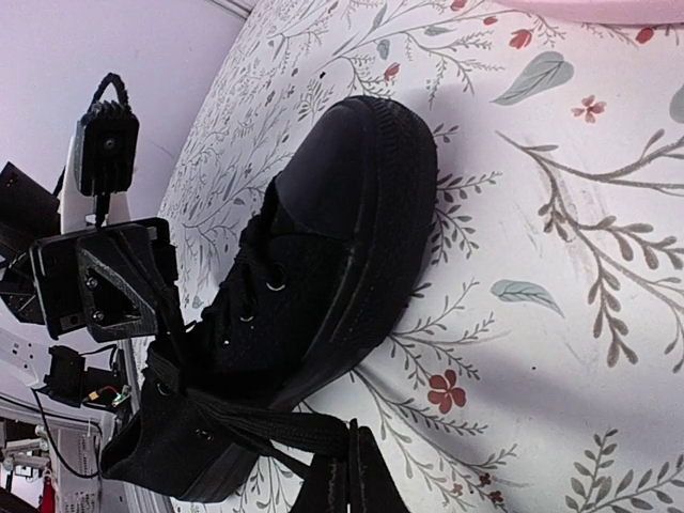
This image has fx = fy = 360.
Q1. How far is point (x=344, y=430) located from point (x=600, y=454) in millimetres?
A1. About 67 mm

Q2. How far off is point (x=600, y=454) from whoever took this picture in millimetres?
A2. About 66 mm

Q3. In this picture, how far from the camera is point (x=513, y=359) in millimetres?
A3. About 94 mm

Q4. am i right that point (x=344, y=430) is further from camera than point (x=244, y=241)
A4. No

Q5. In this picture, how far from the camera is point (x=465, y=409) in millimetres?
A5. About 100 mm

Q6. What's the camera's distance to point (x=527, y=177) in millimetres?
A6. About 106 mm

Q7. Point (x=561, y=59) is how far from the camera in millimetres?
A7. About 102 mm

